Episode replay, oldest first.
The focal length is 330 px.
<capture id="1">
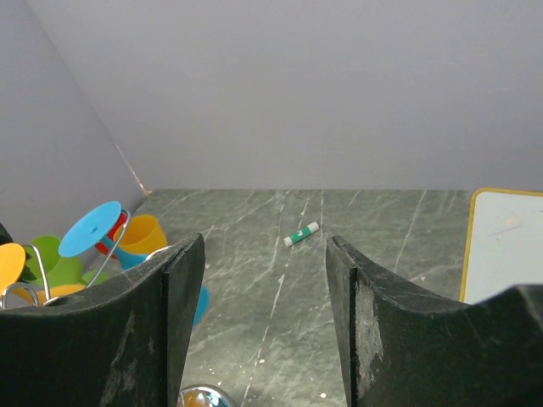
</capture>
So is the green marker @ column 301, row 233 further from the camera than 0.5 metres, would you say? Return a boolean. true
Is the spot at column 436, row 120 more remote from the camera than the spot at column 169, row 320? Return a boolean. true
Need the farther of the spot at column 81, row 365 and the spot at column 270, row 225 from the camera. The spot at column 270, row 225 is farther.
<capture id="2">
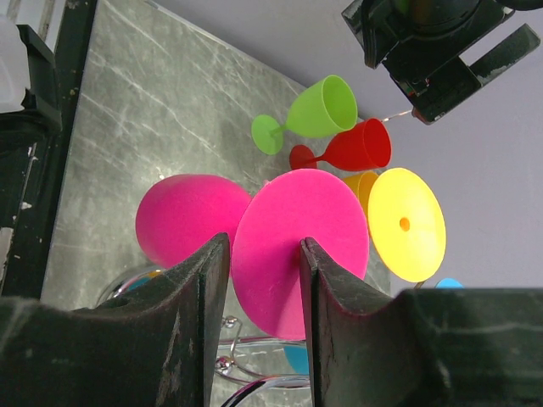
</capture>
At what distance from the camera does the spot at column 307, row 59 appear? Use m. 0.659 metres.
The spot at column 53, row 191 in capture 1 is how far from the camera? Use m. Its depth is about 0.777 metres.
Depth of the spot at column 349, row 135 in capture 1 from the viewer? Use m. It's 0.732 metres away.
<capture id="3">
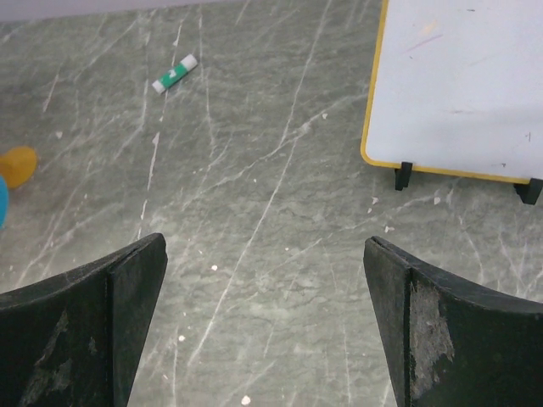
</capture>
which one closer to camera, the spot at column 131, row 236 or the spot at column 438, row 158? Going with the spot at column 438, row 158.
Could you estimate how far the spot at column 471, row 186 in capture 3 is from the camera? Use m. 0.425 metres, roughly.
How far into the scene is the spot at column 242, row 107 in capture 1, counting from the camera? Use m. 0.759 metres or so.
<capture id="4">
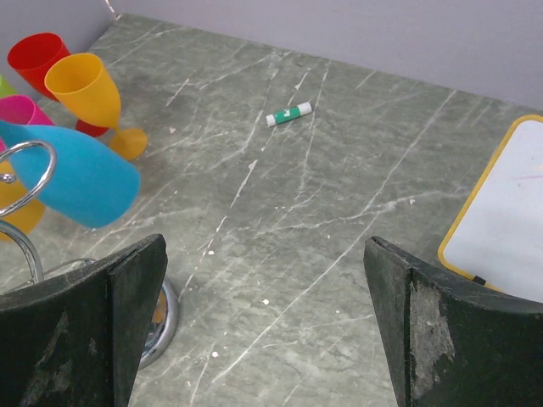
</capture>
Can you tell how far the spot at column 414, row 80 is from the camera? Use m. Depth: 0.620 metres.
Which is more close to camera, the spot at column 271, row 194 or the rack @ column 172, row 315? The rack @ column 172, row 315.
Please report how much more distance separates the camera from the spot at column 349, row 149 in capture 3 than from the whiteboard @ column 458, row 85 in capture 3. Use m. Something like 0.084 metres.
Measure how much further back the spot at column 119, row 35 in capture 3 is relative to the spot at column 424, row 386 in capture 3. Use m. I'd say 0.521 metres.
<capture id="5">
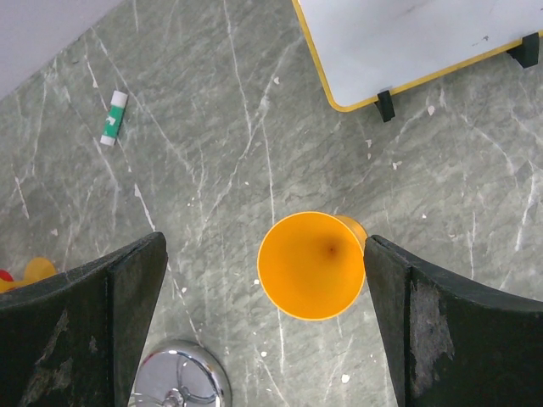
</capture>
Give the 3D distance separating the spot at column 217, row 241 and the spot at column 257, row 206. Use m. It comes to 0.075 metres.
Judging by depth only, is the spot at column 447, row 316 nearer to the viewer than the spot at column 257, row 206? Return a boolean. true
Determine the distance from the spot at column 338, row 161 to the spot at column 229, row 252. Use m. Around 0.188 metres.
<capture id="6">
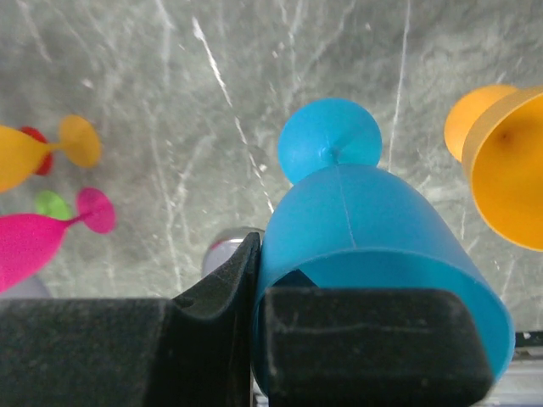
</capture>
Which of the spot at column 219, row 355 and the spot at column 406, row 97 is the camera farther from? the spot at column 406, row 97
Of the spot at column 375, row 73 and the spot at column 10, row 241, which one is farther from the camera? The spot at column 10, row 241 is deeper.
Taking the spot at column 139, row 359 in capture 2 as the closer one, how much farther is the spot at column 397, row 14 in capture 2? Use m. That's about 0.178 metres.
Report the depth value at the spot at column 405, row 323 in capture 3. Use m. Maybe 0.103 metres.
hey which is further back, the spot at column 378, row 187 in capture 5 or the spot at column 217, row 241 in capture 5 That would be the spot at column 217, row 241 in capture 5.
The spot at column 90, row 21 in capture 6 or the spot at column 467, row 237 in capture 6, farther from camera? Farther: the spot at column 90, row 21 in capture 6
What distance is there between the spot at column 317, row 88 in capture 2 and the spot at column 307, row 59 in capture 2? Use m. I get 0.223 metres.
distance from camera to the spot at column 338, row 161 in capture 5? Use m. The camera is 0.412 metres from the spot at column 338, row 161 in capture 5.
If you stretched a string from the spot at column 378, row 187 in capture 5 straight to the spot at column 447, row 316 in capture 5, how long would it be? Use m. ~0.332 metres
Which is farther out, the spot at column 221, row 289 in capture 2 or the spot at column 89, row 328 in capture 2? The more distant is the spot at column 221, row 289 in capture 2.
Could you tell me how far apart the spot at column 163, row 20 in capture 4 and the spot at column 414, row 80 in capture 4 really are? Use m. It's about 0.584 metres.
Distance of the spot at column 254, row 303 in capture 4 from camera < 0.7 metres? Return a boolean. true
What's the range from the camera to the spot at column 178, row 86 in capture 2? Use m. I'd estimate 0.499 metres.
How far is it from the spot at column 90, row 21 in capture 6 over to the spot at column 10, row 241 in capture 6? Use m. About 0.271 metres.
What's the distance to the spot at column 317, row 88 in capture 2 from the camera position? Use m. About 0.472 metres from the camera.
